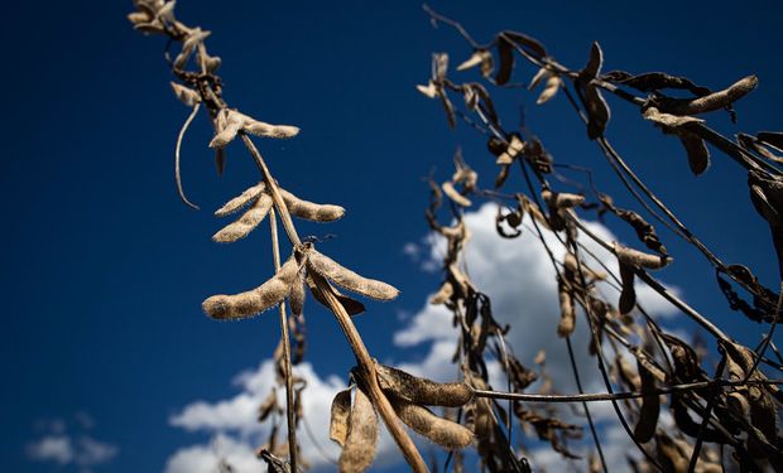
Measured point to point, the fuzzy pod at [254, 295] and the seed pod at [423, 389] are four inches apart.
The straight-line distance between pixel [301, 250] and pixel [397, 402] is four inches.
The camera sees the seed pod at [423, 389] at a depth of ten inches.
The camera is separated from the fuzzy pod at [254, 295] by eleven inches.
Of the pair pixel [365, 394] and pixel [301, 250], the one farther out is pixel [301, 250].
Pixel [326, 280] sits twelve inches from the camera.
The distance from the camera to pixel [397, 402] is ten inches.
